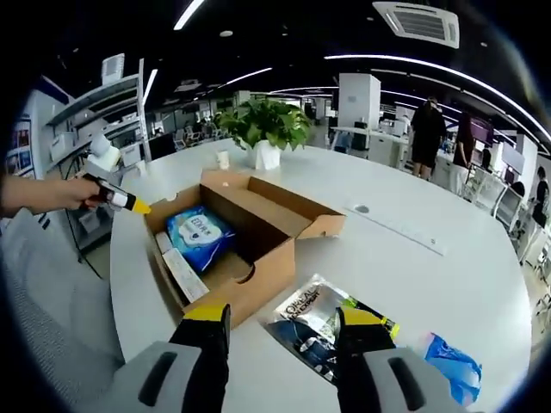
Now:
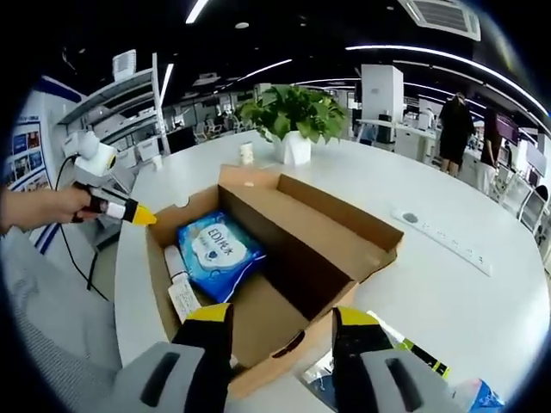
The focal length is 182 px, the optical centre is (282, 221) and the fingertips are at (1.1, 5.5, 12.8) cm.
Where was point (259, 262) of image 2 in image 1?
[230, 239]
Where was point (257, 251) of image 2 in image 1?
[229, 231]
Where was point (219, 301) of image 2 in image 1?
[200, 268]
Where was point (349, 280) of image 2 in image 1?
[288, 237]
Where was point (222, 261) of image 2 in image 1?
[202, 240]
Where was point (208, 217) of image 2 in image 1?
[191, 210]
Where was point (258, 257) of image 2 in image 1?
[229, 235]
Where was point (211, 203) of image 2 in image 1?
[194, 198]
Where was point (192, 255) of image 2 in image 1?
[178, 238]
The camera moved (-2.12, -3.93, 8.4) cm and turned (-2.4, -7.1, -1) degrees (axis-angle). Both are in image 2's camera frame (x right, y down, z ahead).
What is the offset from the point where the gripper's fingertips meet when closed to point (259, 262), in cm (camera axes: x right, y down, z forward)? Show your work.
Same point in image 1: (230, 239)
Lens distortion: small
Without the rotation = (230, 239) rotated by (2.4, 7.1, 1) degrees = (254, 230)
Shift in y = 230 − 262 = -32 px
Pixels from centre = 230 − 221 = 9 px
Depth = (focal length × move down − pixels from centre × move ahead) ÷ shift = (182 × (-3.93) − 9 × 8.4) ÷ (-32) = (-715.26 − 75.6) ÷ (-32) = -790.86 ÷ (-32) = 24.7 cm
Right of the camera = (x − centre x) × depth ÷ focal length = (259 − 282) × 24.7 ÷ 182 = -3.1 cm
Down from the camera = (y − centre y) × depth ÷ focal length = (262 − 221) × 24.7 ÷ 182 = 5.6 cm
Offset = (right, down, depth) − fingertips = (-3.1, 5.6, 24.7) − (1.1, 5.5, 12.8) = (-4.2, 0.1, 11.9) cm
Between the fingers? no
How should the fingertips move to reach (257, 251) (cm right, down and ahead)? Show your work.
Same point in image 1: (229, 231)
Lens distortion: small
Without the rotation = (229, 231) rotated by (2.4, 7.1, 1) degrees = (253, 222)
Shift in y = 222 − 251 = -29 px
Pixels from centre = 222 − 221 = 1 px
Depth = (focal length × move down − pixels from centre × move ahead) ÷ shift = (182 × (-3.93) − 1 × 8.4) ÷ (-29) = (-715.26 − 8.4) ÷ (-29) = -723.66 ÷ (-29) = 25.0 cm
Right of the camera = (x − centre x) × depth ÷ focal length = (257 − 282) × 25.0 ÷ 182 = -3.4 cm
Down from the camera = (y − centre y) × depth ÷ focal length = (251 − 221) × 25.0 ÷ 182 = 4.1 cm
Offset = (right, down, depth) − fingertips = (-3.4, 4.1, 25.0) − (1.1, 5.5, 12.8) = (-4.5, -1.4, 12.2) cm
Between the fingers? no
